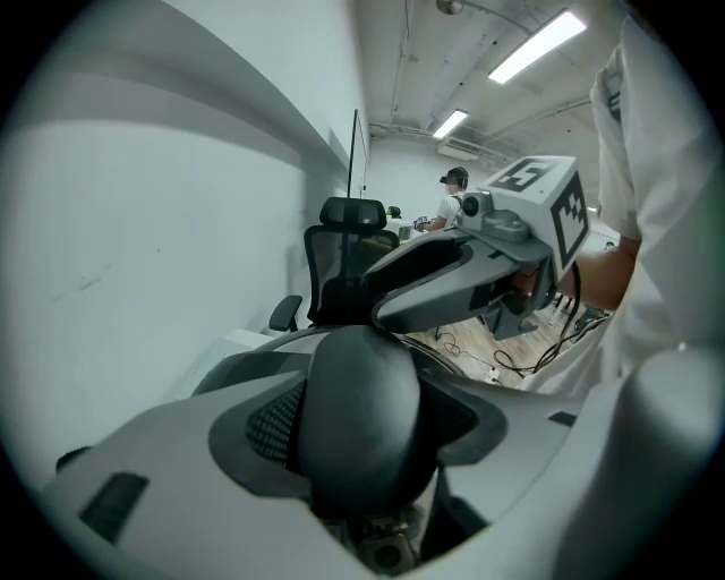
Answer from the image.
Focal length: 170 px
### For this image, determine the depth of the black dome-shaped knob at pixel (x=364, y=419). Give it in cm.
6.6 cm

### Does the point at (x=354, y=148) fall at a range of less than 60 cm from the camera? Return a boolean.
false

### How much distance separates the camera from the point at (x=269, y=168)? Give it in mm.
593 mm

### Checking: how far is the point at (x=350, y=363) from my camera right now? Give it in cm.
9.1 cm

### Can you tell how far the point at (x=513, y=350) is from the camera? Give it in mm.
1452 mm

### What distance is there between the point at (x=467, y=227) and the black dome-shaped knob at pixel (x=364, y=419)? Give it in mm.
156 mm

